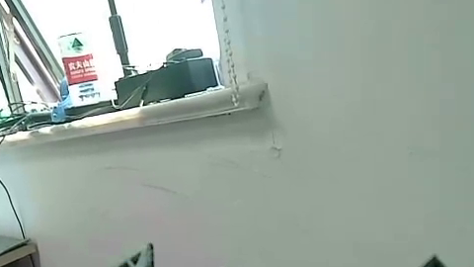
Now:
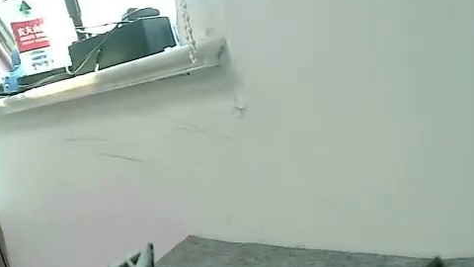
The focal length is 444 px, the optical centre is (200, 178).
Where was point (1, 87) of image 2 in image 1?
[49, 116]
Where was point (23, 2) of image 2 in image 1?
[75, 39]
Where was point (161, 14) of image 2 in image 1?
[205, 55]
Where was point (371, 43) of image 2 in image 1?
[409, 95]
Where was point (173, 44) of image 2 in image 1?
[215, 84]
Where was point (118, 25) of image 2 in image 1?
[164, 65]
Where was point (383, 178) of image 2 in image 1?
[418, 226]
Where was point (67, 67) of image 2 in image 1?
[113, 101]
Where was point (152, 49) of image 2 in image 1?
[195, 88]
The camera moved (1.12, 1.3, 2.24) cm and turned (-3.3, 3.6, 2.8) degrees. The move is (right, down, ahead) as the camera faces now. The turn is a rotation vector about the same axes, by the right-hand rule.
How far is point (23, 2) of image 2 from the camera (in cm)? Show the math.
Same point in image 1: (75, 39)
Lens distortion: small
With the camera's turn undone = (75, 39) rotated by (3.3, -3.6, -2.8) degrees = (34, 14)
Shift in y = 14 - 2 = 12 px
Pixels from centre = 14 - 178 = -164 px
Depth = (focal length · move down - pixels from centre · move ahead) / shift = (444 · 1.3 - (-164) · 2.24) / 12 = (577.2 - (-367.36)) / 12 = 944.56 / 12 = 78.7 cm
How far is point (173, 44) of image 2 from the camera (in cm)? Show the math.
Same point in image 1: (215, 84)
Lens distortion: small
With the camera's turn undone = (215, 84) rotated by (3.3, -3.6, -2.8) degrees = (182, 57)
Shift in y = 57 - 44 = 13 px
Pixels from centre = 57 - 178 = -121 px
Depth = (focal length · move down - pixels from centre · move ahead) / shift = (444 · 1.3 - (-121) · 2.24) / 13 = (577.2 - (-271.04)) / 13 = 848.24 / 13 = 65.2 cm
